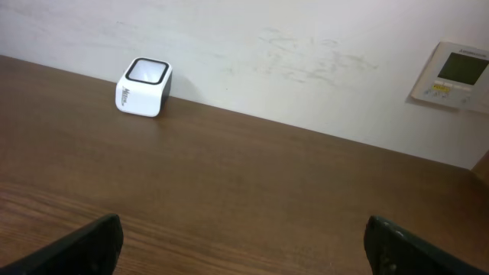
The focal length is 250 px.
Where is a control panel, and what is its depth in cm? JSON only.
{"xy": [456, 75], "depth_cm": 52.7}
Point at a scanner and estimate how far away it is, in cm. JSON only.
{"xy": [144, 87], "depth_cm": 49.7}
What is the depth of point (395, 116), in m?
0.592
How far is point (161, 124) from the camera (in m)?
0.508
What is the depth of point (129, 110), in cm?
51.2
